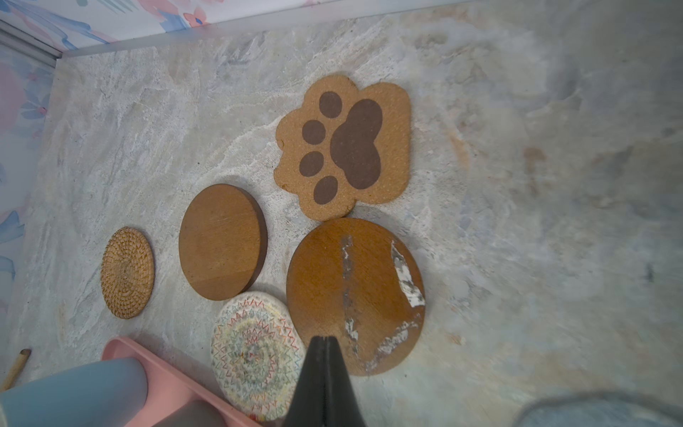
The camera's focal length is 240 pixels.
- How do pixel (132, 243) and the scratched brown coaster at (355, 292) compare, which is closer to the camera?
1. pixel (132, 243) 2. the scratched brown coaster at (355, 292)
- 2
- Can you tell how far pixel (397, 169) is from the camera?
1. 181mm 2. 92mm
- 1
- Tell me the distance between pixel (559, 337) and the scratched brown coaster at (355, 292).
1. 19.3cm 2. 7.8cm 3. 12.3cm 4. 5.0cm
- 3
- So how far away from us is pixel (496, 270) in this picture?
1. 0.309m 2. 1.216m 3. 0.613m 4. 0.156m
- 4
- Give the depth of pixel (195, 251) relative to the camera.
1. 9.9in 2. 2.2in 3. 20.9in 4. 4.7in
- 1
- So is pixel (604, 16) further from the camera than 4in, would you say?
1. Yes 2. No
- 1
